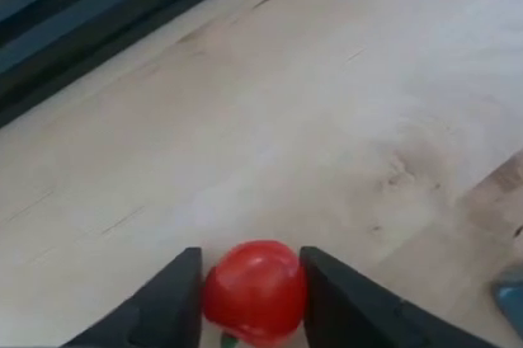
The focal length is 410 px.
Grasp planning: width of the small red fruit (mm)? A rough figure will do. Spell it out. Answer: Twenty-three millimetres.
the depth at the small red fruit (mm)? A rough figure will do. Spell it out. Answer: Ninety-one millimetres.
